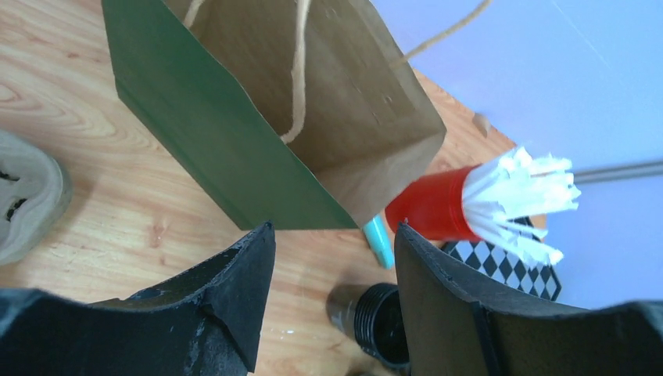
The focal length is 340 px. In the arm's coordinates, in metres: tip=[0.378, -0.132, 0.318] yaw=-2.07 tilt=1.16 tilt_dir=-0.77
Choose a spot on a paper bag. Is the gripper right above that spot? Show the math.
Paper bag: at (203, 80)
Spot straight below the gripper: (202, 245)
Error right in the image ≈ -0.050 m
Error up in the image ≈ 0.088 m
Image right, in the arm's axes = (cos(yaw), sin(yaw)) = (cos(-2.07), sin(-2.07)) = (-0.479, -0.878)
Image up, in the arm's axes = (-sin(yaw), cos(yaw)) = (0.878, -0.479)
Move = error right * image right + error up * image up = -0.050 * (-0.479, -0.878) + 0.088 * (0.878, -0.479) = (0.101, 0.002) m
Goal = tip + move = (0.378, -0.132) + (0.101, 0.002) = (0.479, -0.130) m
Distance to move = sqrt(0.101^2 + 0.002^2) = 0.101 m
Lined up (within 0.02 m)? 0.101 >= 0.02, so no
